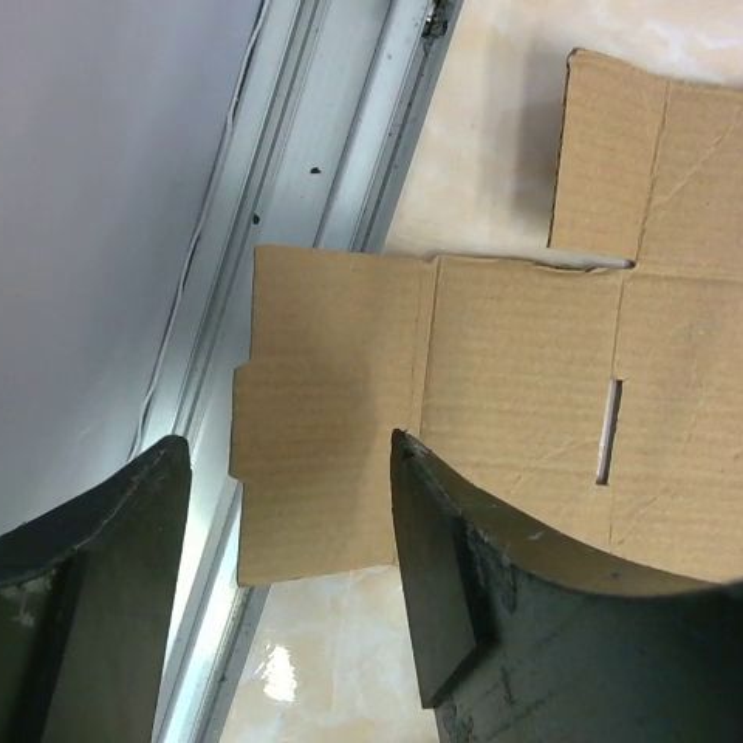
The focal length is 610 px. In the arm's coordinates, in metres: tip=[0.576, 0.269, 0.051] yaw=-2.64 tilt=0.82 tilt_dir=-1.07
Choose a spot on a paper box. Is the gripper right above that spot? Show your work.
Paper box: pixel (325, 406)
Spot straight below the gripper: (287, 449)
Error right in the picture ≈ 0.010 m
Error up in the picture ≈ 0.010 m
Picture right, in the arm's axes = (cos(yaw), sin(yaw)) = (cos(-2.64), sin(-2.64)) = (-0.877, -0.481)
Picture up, in the arm's axes = (-sin(yaw), cos(yaw)) = (0.481, -0.877)
Move = error right · picture right + error up · picture up = 0.010 · (-0.877, -0.481) + 0.010 · (0.481, -0.877) = (-0.004, -0.014) m
Goal = tip + move = (0.576, 0.269) + (-0.004, -0.014) = (0.572, 0.255) m
Distance to move = √((-0.004)² + (-0.014)²) = 0.015 m
Lined up (within 0.02 m)? 0.015 < 0.02, so yes
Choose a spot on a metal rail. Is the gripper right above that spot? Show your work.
Metal rail: pixel (291, 172)
Spot straight below the gripper: (287, 449)
Error right in the picture ≈ 0.002 m
Error up in the picture ≈ 0.082 m
Picture right, in the arm's axes = (cos(yaw), sin(yaw)) = (cos(-2.64), sin(-2.64)) = (-0.877, -0.481)
Picture up, in the arm's axes = (-sin(yaw), cos(yaw)) = (0.481, -0.877)
Move = error right · picture right + error up · picture up = 0.002 · (-0.877, -0.481) + 0.082 · (0.481, -0.877) = (0.038, -0.073) m
Goal = tip + move = (0.576, 0.269) + (0.038, -0.073) = (0.614, 0.196) m
Distance to move = √(0.038² + (-0.073)²) = 0.082 m
Lined up (within 0.02 m)? 0.082 ≥ 0.02, so no
